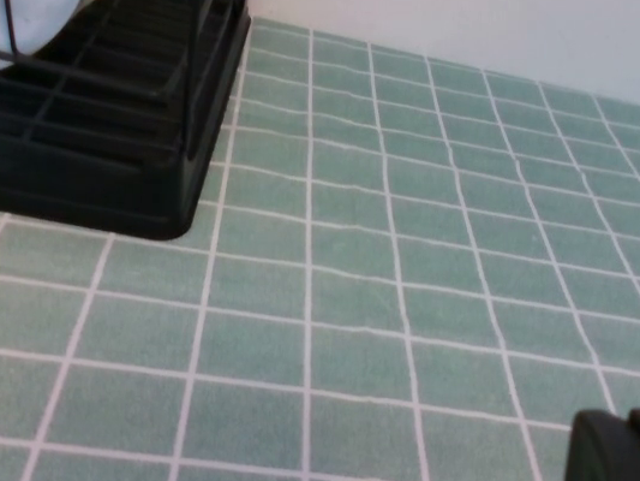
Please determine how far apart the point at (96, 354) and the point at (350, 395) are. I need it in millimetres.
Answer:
Close to 106mm.
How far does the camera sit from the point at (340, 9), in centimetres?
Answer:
It's about 56.2cm away.
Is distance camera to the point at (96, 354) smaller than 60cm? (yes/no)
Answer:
Yes.
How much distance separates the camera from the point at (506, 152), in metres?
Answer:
About 0.499m.
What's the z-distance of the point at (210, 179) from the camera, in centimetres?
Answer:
Close to 39.6cm.
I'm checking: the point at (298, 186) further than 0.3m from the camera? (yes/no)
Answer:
Yes.
